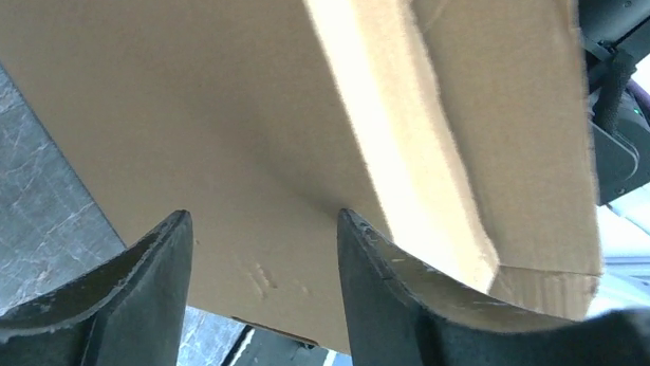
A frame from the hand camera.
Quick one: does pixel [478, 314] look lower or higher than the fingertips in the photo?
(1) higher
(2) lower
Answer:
2
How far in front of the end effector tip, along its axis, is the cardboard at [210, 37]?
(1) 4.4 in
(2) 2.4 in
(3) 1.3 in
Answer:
3
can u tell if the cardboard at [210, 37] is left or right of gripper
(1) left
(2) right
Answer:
1
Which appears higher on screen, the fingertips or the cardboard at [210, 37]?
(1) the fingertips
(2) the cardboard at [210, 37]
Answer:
2
